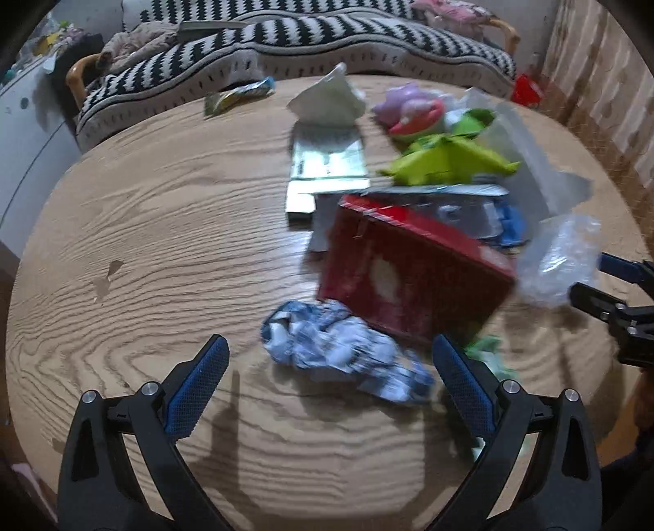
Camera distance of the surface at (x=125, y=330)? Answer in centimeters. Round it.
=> Roughly 13 cm from the viewpoint.
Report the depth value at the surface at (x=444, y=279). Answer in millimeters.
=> It's about 100 mm away.
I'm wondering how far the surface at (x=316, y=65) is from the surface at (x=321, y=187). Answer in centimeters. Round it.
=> Just about 61 cm.
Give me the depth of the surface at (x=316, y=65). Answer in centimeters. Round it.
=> 52 cm.
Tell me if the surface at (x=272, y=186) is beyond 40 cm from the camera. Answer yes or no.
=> no
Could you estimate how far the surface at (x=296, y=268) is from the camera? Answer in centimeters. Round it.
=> Around 15 cm.
